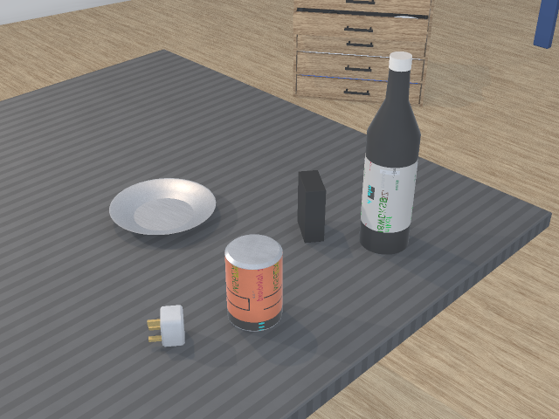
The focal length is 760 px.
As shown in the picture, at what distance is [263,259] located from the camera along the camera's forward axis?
0.95 m

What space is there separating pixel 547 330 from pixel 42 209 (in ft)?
4.48

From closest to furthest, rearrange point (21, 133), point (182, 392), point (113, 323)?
point (182, 392) < point (113, 323) < point (21, 133)

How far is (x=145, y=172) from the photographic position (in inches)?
53.13

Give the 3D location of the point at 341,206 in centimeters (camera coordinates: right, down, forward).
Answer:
(10.2, -0.5, 125.7)

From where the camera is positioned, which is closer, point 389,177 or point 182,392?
point 182,392

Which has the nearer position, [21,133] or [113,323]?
[113,323]

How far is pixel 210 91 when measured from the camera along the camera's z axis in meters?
1.65

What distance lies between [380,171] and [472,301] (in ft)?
3.74

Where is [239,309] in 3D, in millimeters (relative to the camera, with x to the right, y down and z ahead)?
(-51, 129, 979)

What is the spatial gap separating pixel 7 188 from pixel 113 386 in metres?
0.53

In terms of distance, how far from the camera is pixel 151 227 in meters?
1.20

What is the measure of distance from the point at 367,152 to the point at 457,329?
3.477 feet

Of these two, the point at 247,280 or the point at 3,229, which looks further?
the point at 3,229

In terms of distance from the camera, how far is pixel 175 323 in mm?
951

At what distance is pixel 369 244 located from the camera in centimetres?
114.7

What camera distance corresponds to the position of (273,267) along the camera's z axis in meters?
0.95

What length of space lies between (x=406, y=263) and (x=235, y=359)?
317mm

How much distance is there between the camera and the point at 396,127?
3.408ft

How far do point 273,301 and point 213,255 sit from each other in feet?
0.63

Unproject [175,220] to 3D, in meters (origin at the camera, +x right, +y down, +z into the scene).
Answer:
(-0.165, 0.017, 1.213)

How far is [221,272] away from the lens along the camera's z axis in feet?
3.62

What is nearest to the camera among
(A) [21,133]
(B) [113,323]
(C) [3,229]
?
(B) [113,323]
